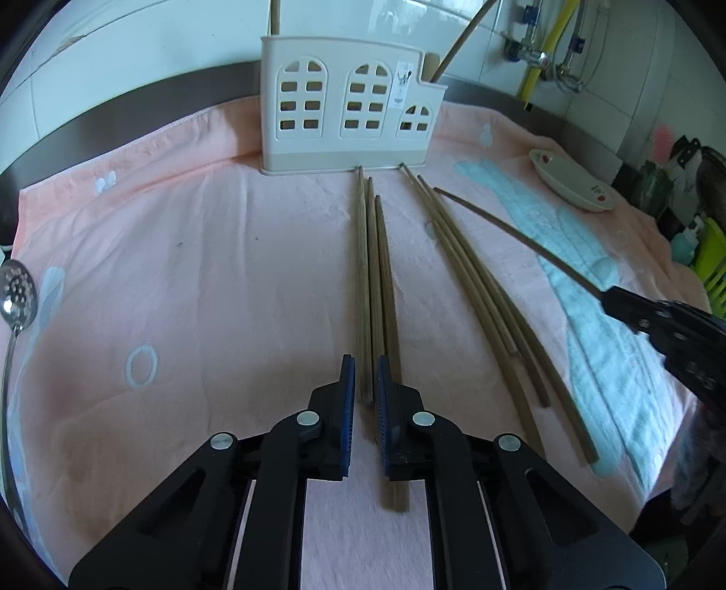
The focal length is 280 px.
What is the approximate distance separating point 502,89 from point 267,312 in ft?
1.723

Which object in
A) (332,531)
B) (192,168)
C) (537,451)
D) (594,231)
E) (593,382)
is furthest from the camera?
(594,231)

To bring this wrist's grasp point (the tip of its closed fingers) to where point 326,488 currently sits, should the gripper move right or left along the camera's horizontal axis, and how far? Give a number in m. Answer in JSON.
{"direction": "left", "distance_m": 0.017}

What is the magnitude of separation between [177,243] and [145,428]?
13.6 centimetres

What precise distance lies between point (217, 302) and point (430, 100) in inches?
10.91

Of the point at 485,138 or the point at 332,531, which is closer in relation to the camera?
the point at 332,531

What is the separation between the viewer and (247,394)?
12.3cm

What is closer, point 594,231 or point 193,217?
point 193,217

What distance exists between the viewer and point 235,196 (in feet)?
0.722

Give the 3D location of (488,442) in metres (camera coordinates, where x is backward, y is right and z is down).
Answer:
(-0.070, 0.037, 0.045)

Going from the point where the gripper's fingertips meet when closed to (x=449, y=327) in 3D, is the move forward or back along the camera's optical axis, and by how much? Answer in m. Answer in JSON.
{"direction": "forward", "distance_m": 0.036}

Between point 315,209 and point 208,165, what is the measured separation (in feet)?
0.476

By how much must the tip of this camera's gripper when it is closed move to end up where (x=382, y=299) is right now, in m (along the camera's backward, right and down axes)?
(-0.042, 0.010, -0.031)

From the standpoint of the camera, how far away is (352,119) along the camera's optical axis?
0.231 metres

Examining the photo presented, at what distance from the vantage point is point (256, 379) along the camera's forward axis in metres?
0.128

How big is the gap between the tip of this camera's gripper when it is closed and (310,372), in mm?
29

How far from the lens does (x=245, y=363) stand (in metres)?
0.132

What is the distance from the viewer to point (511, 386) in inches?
5.64

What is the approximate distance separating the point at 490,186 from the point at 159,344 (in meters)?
0.374

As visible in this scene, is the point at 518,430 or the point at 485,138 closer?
the point at 518,430

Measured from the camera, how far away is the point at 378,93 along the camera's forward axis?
214mm

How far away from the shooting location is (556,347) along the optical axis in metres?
0.168

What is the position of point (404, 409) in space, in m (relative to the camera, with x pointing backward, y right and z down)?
(-0.085, 0.013, 0.038)

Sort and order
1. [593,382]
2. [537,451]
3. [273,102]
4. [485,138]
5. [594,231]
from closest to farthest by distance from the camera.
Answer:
1. [537,451]
2. [593,382]
3. [273,102]
4. [594,231]
5. [485,138]

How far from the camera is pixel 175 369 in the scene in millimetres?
121

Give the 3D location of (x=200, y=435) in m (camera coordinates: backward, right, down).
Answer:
(-0.104, -0.079, 0.067)

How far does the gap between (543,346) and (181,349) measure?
0.741 ft
